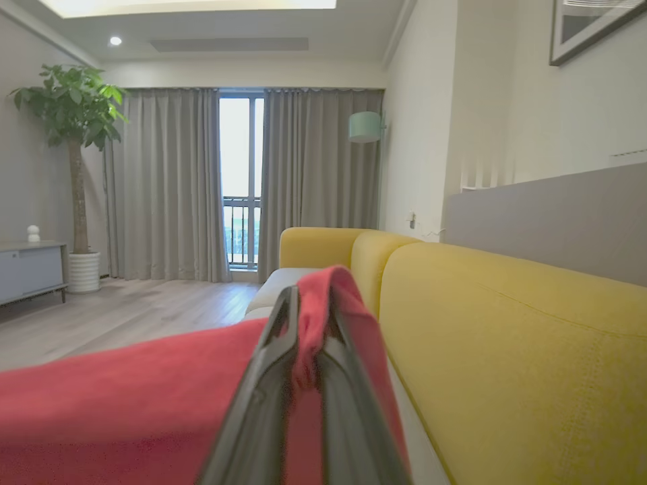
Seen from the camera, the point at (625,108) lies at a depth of 99.9 cm.
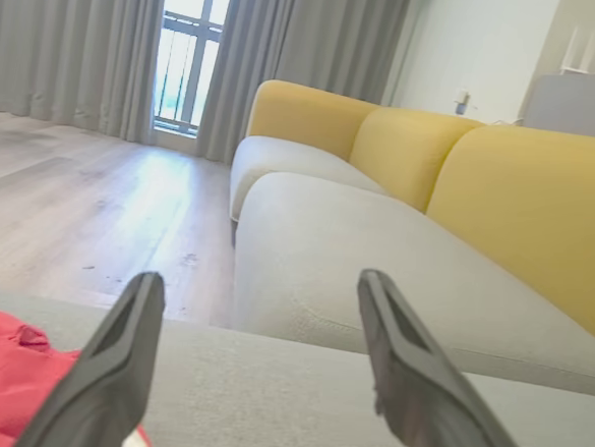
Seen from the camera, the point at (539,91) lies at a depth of 186.1 cm.
